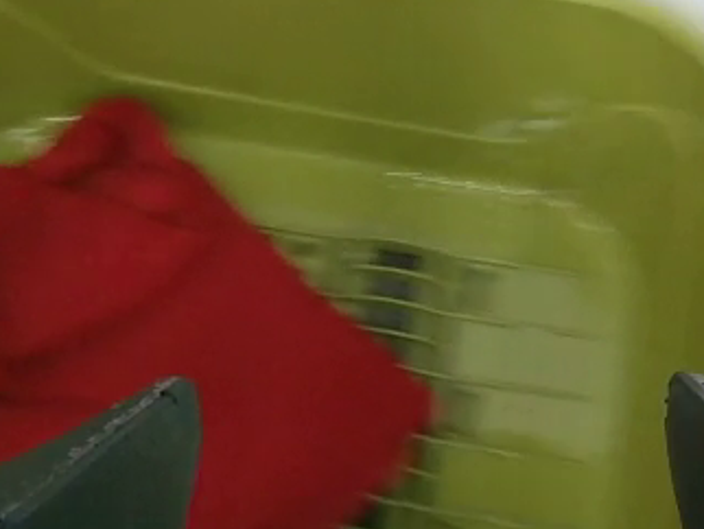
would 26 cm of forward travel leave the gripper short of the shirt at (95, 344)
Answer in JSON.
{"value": false}
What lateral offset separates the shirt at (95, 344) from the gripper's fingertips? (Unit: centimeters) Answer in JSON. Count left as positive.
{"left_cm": 14.2}
